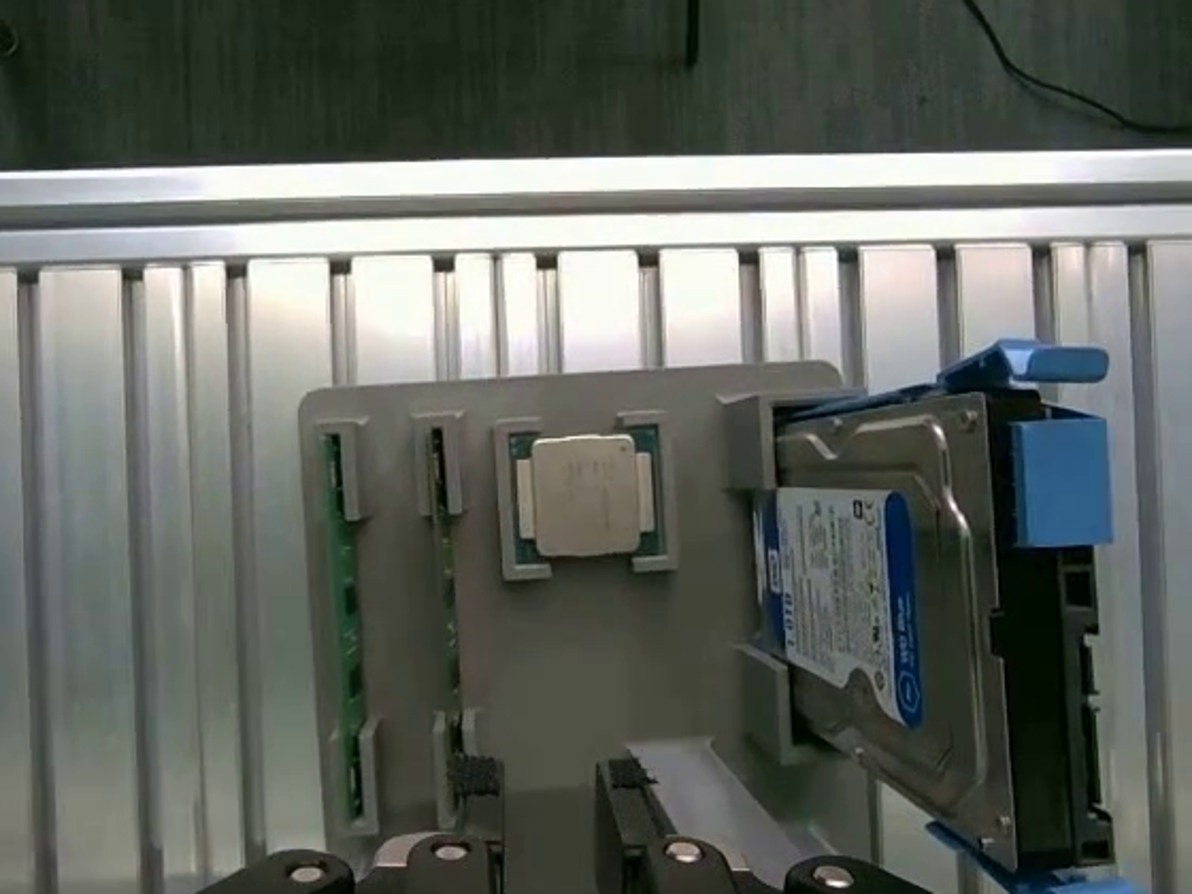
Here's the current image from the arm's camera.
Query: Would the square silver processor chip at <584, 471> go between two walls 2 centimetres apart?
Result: No.
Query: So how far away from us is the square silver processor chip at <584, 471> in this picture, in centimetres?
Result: It's about 30.3 centimetres away.
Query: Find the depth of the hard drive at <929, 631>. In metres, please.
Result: About 0.196 metres from the camera.
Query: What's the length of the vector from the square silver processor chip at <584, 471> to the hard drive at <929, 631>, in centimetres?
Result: Approximately 13.4 centimetres.
